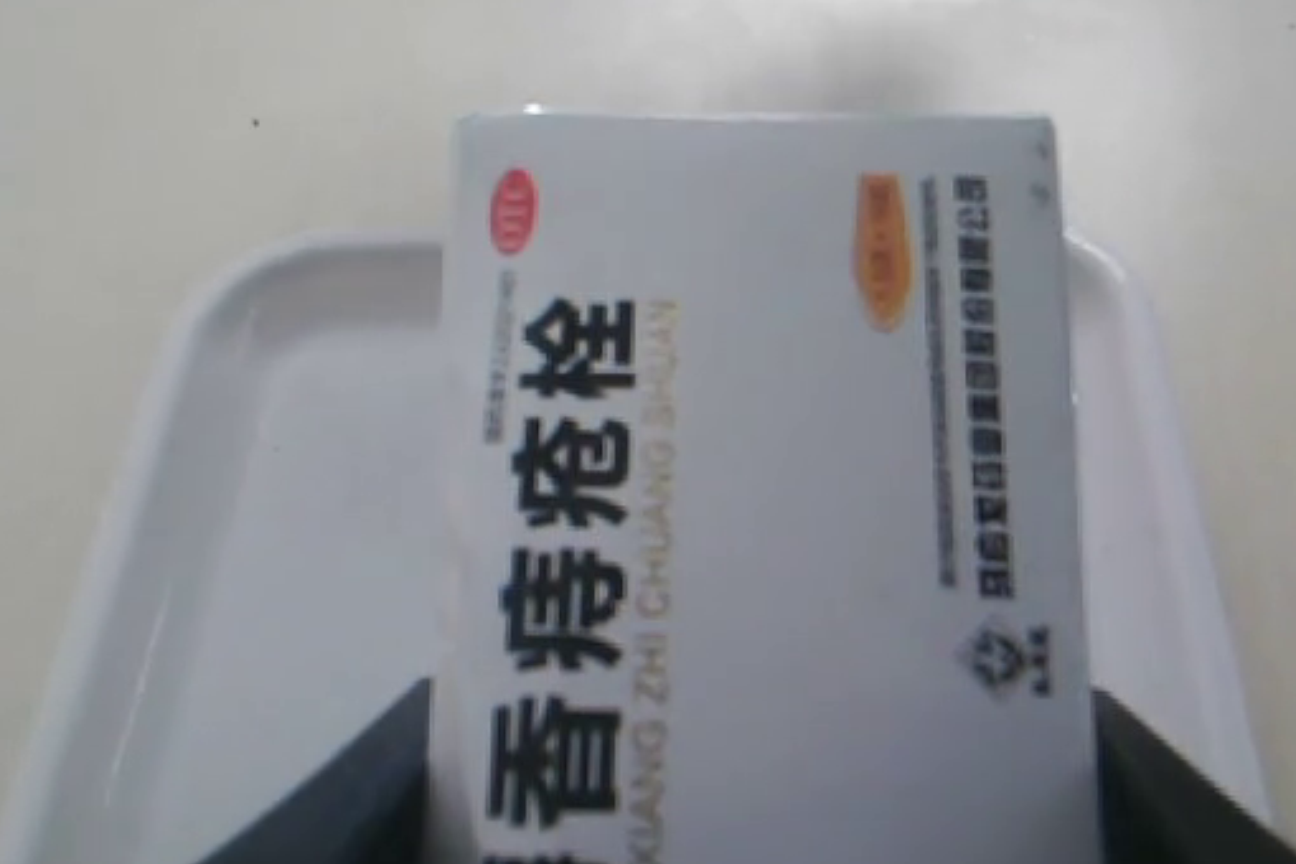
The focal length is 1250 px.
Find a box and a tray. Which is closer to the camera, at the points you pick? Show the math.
Box: at (763, 684), depth ≈ 9.5 cm
Tray: at (250, 621), depth ≈ 22.7 cm
Depths: 9.5 < 22.7
Answer: box
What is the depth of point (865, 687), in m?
0.095
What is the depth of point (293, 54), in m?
0.316
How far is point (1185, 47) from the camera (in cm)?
29.7
